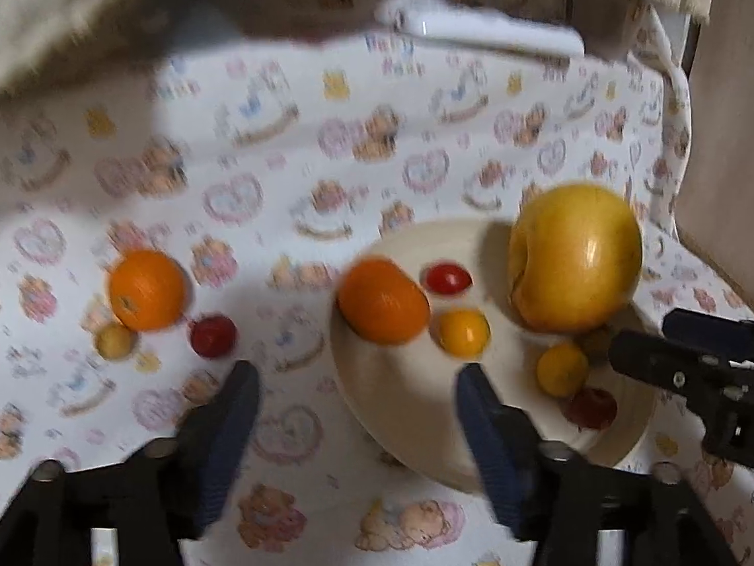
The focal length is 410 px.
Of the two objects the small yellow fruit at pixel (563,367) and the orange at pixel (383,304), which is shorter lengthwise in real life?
the small yellow fruit
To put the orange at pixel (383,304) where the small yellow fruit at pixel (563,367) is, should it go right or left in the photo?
right
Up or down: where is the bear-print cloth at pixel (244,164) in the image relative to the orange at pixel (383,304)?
up
